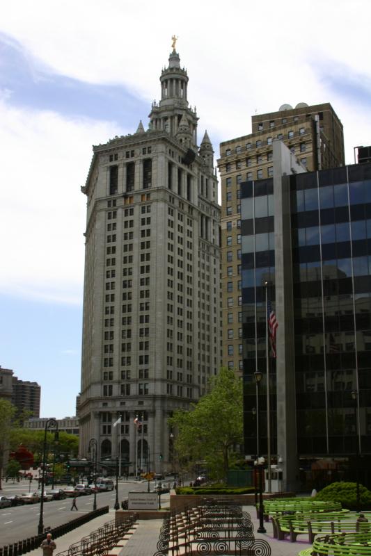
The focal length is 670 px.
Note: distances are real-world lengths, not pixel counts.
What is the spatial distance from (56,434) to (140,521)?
33.7ft

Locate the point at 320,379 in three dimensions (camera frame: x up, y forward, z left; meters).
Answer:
(-9.09, 59.78, -12.03)

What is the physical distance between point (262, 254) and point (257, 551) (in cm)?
4462

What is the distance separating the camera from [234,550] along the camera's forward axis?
24859 mm

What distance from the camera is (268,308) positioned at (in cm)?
5334

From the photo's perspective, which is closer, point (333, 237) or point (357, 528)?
point (357, 528)

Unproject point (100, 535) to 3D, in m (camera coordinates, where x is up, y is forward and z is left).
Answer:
(-14.22, 37.00, 4.68)

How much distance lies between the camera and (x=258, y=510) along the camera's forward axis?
37375 millimetres

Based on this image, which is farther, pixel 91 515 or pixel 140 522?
pixel 91 515

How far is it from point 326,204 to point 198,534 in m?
40.6

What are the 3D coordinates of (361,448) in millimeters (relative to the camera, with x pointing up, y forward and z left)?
(-14566, 57188, -15011)

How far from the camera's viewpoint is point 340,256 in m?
61.3

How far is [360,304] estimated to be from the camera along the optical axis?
59906mm

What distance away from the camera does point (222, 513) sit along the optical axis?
35.4m

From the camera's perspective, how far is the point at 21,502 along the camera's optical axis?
252 feet

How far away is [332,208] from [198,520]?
121 feet

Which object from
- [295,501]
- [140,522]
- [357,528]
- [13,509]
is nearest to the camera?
[357,528]

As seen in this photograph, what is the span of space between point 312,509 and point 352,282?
31951mm

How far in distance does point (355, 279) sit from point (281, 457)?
17.1 metres

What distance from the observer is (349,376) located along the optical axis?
2319 inches

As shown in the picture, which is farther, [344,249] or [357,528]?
[344,249]

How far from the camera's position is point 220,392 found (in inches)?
2955

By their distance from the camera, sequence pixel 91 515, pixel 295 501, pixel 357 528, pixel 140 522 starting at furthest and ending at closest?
1. pixel 91 515
2. pixel 140 522
3. pixel 295 501
4. pixel 357 528
